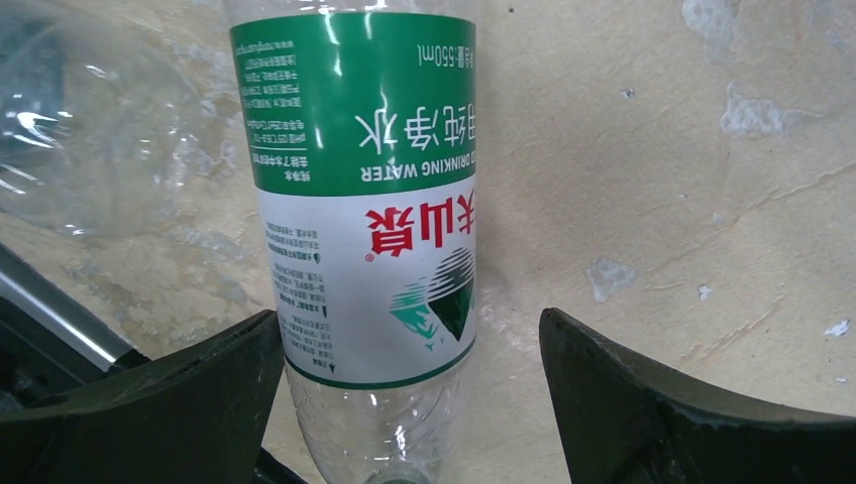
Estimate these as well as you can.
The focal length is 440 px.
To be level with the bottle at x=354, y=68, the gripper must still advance 0.6 cm.
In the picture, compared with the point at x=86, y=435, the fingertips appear higher.
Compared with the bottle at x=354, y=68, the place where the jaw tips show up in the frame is lower.
